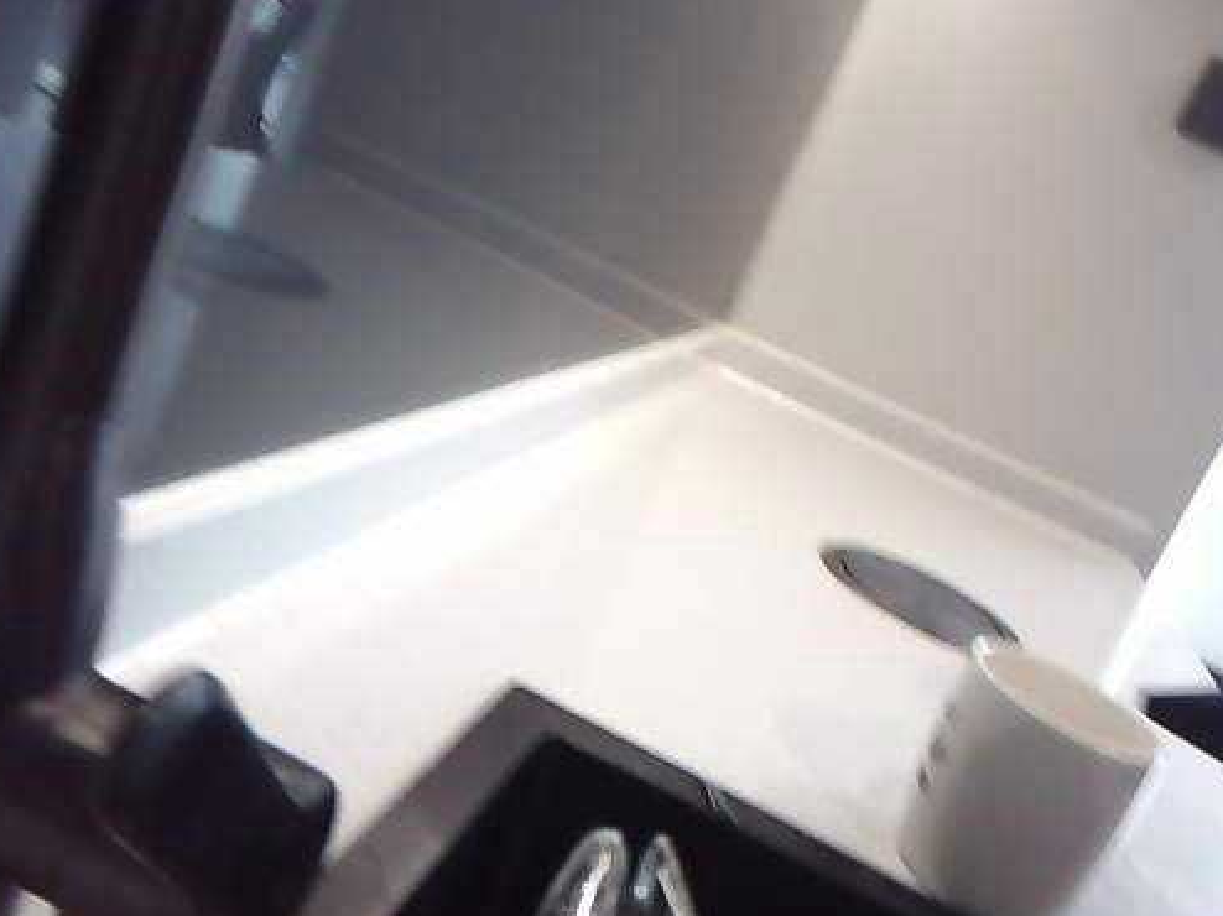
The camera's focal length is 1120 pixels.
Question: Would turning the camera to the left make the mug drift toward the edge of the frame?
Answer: yes

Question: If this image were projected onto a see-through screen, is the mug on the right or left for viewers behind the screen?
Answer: left

